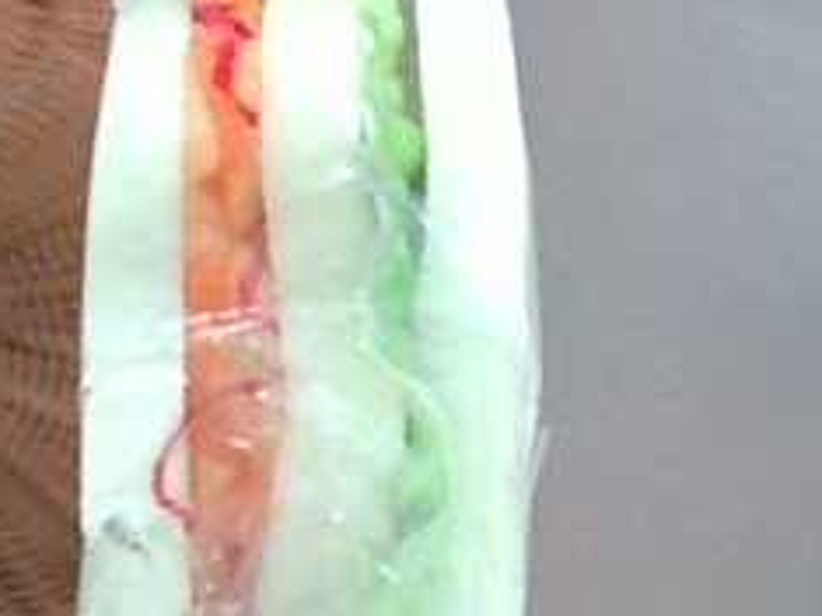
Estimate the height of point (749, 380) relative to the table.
0.0 inches
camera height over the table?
16.1 inches
